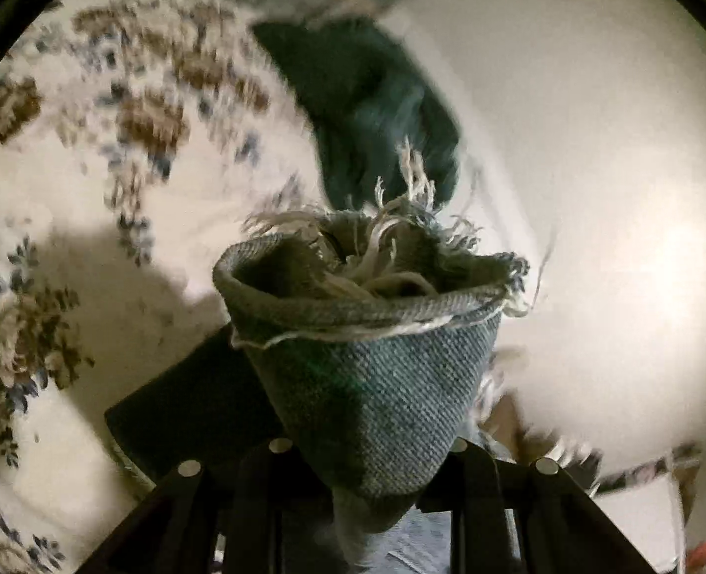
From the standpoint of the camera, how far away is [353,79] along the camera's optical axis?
0.765 meters

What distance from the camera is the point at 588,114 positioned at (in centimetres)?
99.0

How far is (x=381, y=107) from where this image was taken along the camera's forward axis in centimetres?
78.1

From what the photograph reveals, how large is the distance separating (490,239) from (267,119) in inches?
49.75

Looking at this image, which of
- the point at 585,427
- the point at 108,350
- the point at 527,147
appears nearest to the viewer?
the point at 108,350

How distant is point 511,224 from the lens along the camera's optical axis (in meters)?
1.412

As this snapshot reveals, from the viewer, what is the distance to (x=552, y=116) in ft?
3.589

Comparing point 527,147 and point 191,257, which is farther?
point 527,147

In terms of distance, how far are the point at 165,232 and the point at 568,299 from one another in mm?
1822

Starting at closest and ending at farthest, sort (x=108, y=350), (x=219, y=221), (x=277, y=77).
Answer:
(x=108, y=350) → (x=219, y=221) → (x=277, y=77)

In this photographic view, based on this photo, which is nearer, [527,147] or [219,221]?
[219,221]

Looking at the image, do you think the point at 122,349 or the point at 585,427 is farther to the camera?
the point at 585,427

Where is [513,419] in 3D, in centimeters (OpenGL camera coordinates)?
(109.6, -89.3, -172.7)

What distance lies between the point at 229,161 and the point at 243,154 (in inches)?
1.91

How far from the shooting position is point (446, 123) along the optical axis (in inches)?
41.84

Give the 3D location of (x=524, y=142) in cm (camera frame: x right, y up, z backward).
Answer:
(84.3, 73.8, -122.3)

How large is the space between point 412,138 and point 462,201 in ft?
1.914

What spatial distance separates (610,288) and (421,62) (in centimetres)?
161.1

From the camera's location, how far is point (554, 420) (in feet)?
5.657

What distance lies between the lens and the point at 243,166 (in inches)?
23.42

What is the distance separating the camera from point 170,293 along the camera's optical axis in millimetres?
409

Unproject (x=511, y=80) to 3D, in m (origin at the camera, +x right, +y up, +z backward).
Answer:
(0.771, 1.054, -1.107)

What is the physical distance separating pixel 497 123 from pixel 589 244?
792 mm
